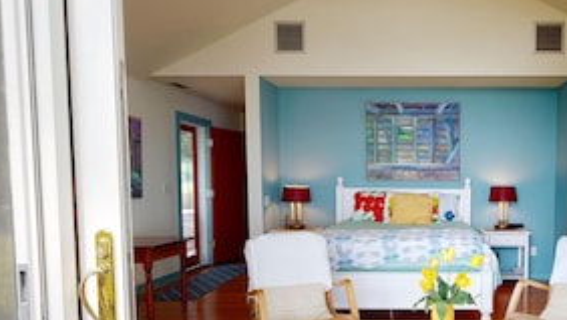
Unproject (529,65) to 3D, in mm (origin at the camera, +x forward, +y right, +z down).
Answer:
(4962, 2653, -1046)

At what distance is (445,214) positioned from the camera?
19.0ft

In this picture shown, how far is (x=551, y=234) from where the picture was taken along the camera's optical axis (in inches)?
216

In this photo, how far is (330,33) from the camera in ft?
18.4

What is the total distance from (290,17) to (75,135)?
175 inches

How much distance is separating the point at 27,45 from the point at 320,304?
240 cm

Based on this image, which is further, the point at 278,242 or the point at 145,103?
the point at 145,103

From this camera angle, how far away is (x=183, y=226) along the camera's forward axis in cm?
690

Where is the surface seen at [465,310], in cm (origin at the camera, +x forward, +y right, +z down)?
(424, 169, 140)

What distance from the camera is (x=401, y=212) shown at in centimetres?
573

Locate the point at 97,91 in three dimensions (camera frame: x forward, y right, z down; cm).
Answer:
(156, -46, -17)

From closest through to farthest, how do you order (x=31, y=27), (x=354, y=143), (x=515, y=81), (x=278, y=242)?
(x=31, y=27) → (x=278, y=242) → (x=515, y=81) → (x=354, y=143)

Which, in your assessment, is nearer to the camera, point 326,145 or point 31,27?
point 31,27

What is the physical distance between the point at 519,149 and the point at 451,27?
1.75 m

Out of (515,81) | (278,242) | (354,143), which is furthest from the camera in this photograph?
(354,143)

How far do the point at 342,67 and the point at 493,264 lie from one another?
271 centimetres

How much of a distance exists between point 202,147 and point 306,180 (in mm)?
1756

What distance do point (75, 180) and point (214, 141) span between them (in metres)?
6.21

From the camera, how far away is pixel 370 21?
548cm

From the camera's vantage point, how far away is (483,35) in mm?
5102

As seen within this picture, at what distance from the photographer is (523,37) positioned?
4.97m

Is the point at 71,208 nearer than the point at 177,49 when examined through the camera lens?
Yes

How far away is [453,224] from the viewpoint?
529cm
